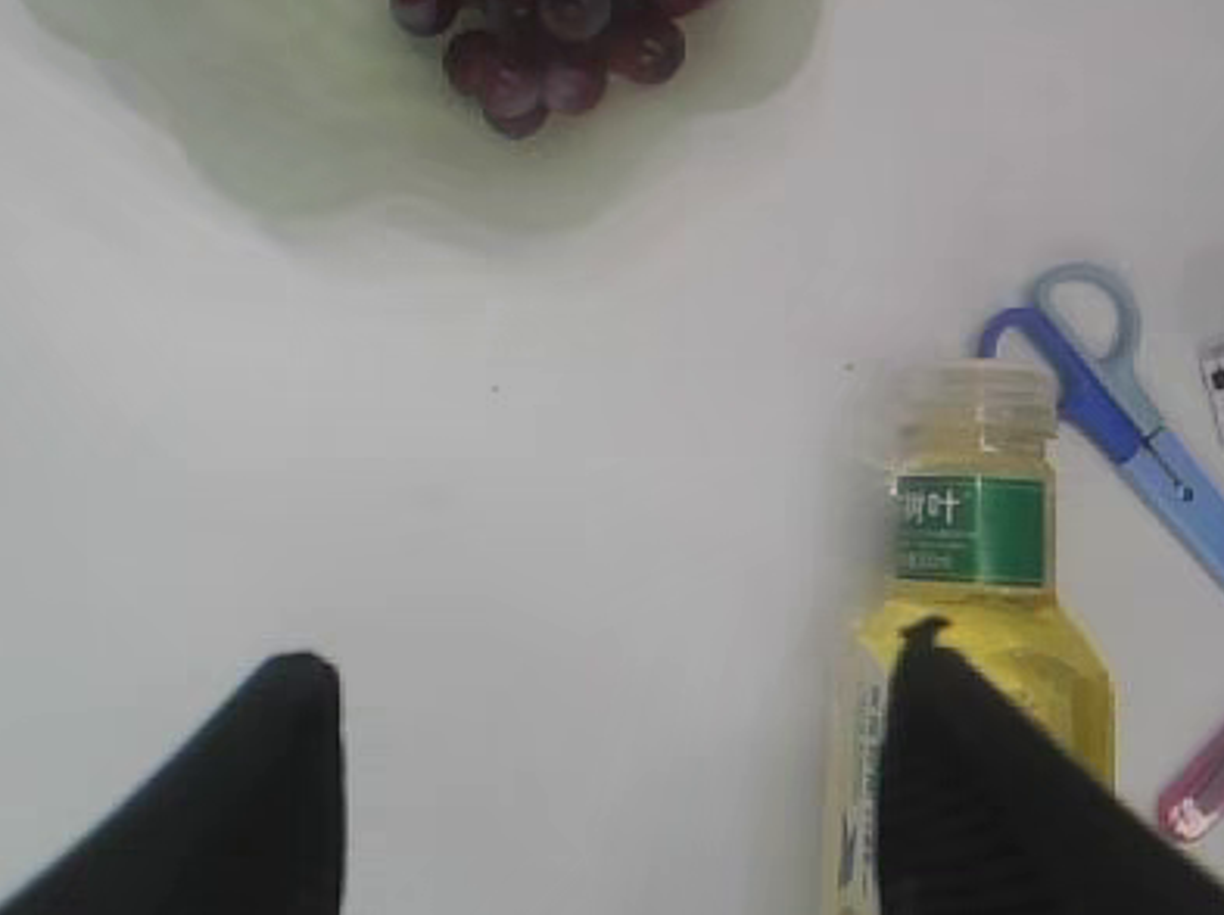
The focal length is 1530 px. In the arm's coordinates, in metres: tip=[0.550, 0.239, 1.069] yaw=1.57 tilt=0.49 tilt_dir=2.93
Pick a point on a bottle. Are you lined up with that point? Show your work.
Bottle: at (1035, 673)
Going straight down, the gripper lands at: (473, 595)
Gap right in the image ~ 0.137 m
Gap up in the image ~ -0.015 m
Image right, in the arm's axes = (cos(yaw), sin(yaw)) = (cos(1.57), sin(1.57)) = (0.001, 1.000)
Image up, in the arm's axes = (-sin(yaw), cos(yaw)) = (-1.000, 0.001)
Move = gap right * image right + gap up * image up = 0.137 * (0.001, 1.000) + (-0.015) * (-1.000, 0.001) = (0.015, 0.137) m
New position = tip + move = (0.550, 0.239) + (0.015, 0.137) = (0.565, 0.376) m
Length of the move = sqrt(0.015**2 + 0.137**2) = 0.138 m
Lined up (within 0.02 m)? 0.138 >= 0.02, so no
